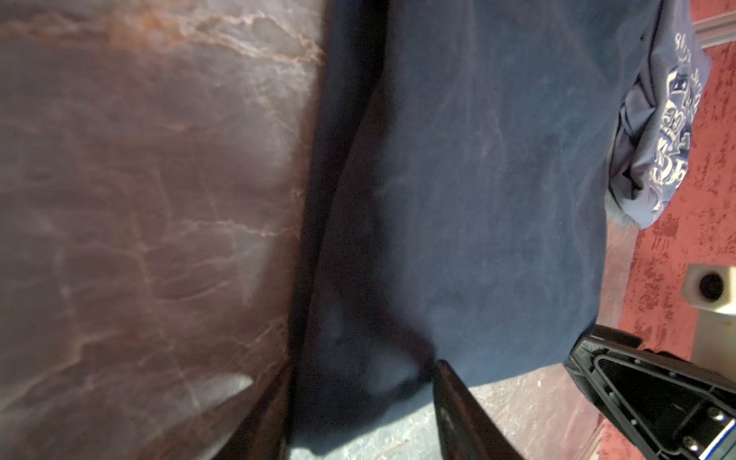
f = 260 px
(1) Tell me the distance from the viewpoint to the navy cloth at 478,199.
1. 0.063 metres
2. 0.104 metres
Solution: 2. 0.104 metres
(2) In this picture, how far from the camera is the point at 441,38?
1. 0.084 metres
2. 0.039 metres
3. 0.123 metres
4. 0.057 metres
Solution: 1. 0.084 metres
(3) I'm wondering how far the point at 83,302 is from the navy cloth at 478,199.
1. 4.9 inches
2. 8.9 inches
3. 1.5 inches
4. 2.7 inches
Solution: 1. 4.9 inches
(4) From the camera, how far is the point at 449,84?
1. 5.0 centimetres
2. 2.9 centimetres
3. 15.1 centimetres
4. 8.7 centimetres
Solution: 4. 8.7 centimetres
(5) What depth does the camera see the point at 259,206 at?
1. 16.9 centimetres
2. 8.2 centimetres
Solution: 2. 8.2 centimetres
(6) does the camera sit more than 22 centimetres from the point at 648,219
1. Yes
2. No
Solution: 1. Yes
